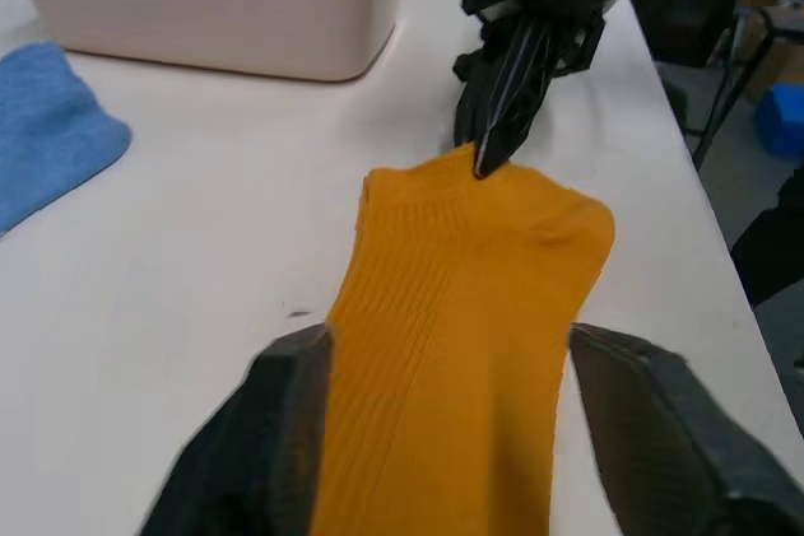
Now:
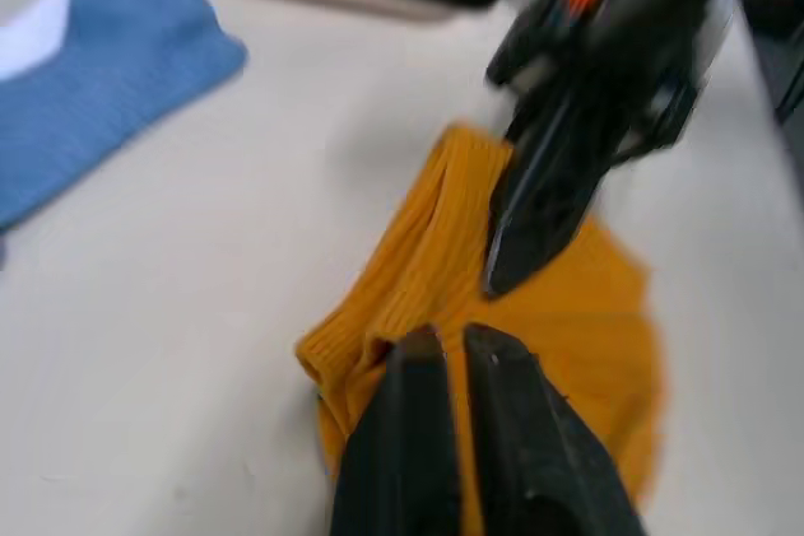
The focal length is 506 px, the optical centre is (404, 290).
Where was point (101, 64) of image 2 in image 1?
out of view
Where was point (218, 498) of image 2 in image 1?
out of view
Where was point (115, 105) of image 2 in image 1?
out of view
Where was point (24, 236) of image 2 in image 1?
out of view
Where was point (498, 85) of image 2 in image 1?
moved
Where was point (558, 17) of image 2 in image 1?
moved
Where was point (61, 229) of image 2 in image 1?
out of view
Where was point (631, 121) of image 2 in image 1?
moved
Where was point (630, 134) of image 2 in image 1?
moved
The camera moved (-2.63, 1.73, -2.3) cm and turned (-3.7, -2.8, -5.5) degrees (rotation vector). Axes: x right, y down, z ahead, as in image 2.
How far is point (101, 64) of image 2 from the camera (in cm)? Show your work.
Match in image 1: out of view, so can't triangulate
Depth by eye ≈ 25.0 cm
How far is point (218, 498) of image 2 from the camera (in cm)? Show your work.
Match in image 1: out of view, so can't triangulate
Depth by eye ≈ 13.4 cm
